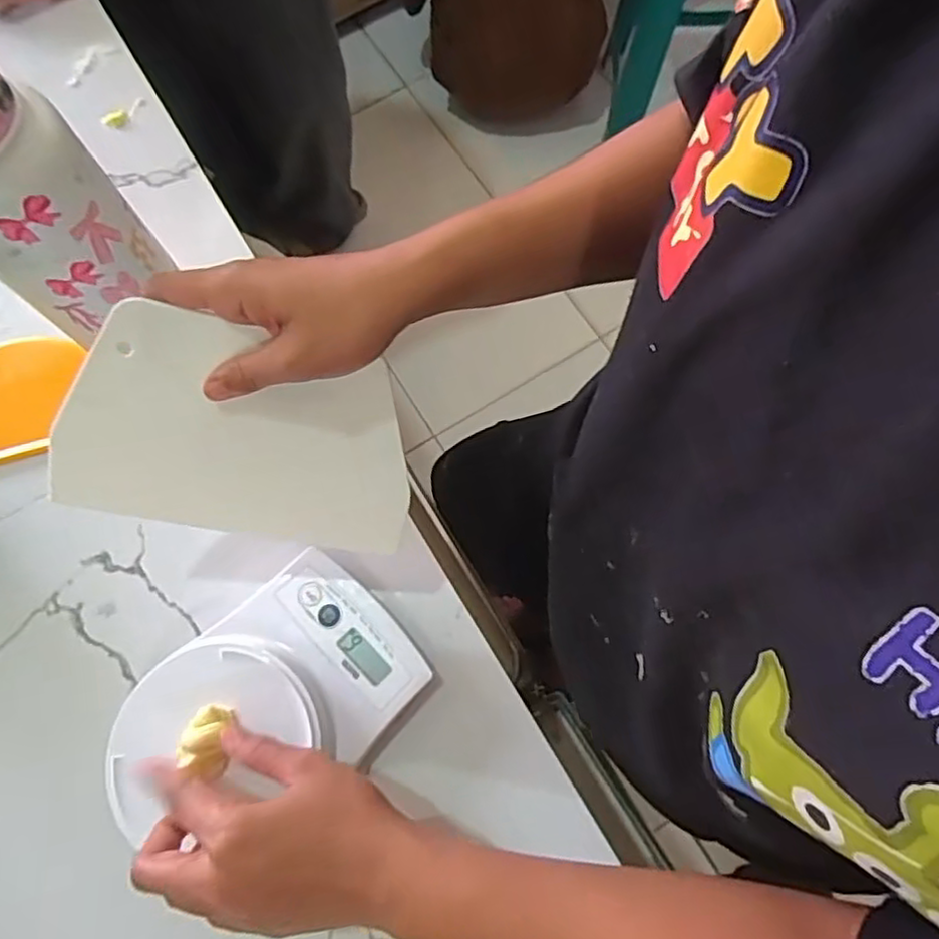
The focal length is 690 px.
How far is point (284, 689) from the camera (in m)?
0.40
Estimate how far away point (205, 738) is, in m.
0.38
